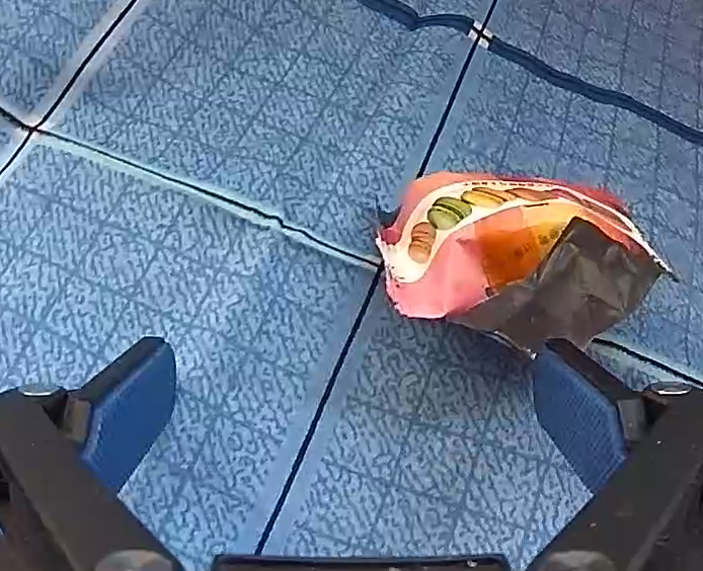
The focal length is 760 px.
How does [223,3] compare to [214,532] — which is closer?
[214,532]

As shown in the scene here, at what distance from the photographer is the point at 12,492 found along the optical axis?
0.262 feet

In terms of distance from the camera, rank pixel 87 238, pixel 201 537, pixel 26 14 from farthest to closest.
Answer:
pixel 26 14
pixel 87 238
pixel 201 537

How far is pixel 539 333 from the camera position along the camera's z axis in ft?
0.536

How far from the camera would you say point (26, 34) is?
0.689ft

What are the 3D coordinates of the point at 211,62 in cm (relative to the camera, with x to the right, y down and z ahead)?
(-4.4, -6.8, 22.3)

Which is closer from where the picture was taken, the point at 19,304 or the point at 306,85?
the point at 19,304

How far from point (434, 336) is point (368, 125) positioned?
0.071 m

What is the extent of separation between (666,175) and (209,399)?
0.162 m

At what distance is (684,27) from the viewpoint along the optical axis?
28.1 centimetres

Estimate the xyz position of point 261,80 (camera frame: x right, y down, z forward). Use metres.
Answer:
(-0.028, -0.062, 0.225)

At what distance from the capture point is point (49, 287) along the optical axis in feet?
0.582

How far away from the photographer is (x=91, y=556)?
66 mm

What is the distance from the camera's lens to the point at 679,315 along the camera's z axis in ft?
0.665

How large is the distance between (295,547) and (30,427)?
0.082m

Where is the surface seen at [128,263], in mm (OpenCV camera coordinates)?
(-56, -5, 184)

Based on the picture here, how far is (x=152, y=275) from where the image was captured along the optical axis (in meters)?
0.183

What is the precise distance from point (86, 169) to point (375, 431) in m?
0.103

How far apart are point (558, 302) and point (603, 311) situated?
0.042 feet

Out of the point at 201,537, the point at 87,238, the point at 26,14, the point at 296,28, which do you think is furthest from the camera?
the point at 296,28

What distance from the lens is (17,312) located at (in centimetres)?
17.3

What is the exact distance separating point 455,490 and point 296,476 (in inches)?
1.41

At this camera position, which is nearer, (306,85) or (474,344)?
(474,344)
